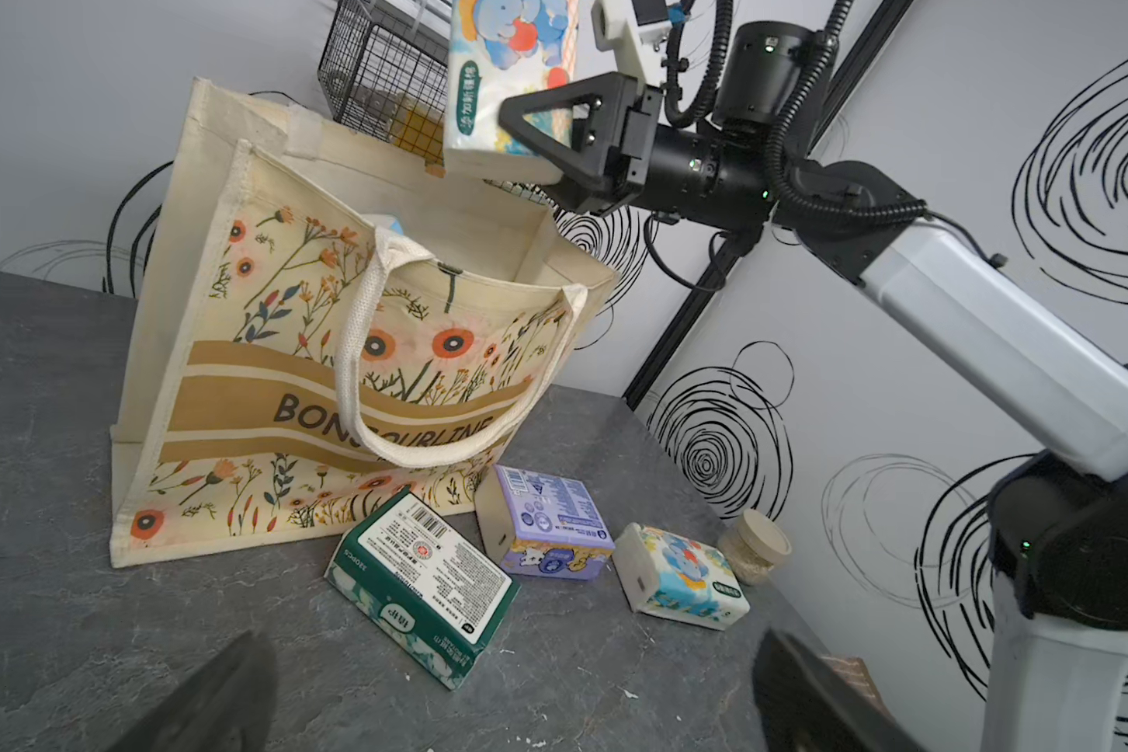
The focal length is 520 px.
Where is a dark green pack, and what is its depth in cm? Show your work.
Position in the image: (421, 585)
Edge pixels: (356, 526), (489, 642)
Size in the image = sqrt((489 - 356)^2 + (642 - 526)^2) = 176 px
Physical size: about 13.8 cm
Depth = focal length * physical size / size in the image = 520 * 13.8 / 176 = 40.8 cm
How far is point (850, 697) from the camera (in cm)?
7.5
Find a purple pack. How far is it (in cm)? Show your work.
Position in the image: (544, 527)
Edge pixels: (476, 513), (613, 541)
Size in the image = sqrt((613 - 476)^2 + (541 - 513)^2) = 140 px
Physical size: about 15.5 cm
Depth = focal length * physical size / size in the image = 520 * 15.5 / 140 = 57.6 cm
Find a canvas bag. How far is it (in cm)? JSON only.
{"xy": [293, 398], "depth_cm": 39.1}
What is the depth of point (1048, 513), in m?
0.33
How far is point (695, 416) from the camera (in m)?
1.04
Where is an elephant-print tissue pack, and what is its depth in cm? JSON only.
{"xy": [507, 37], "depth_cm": 34.6}
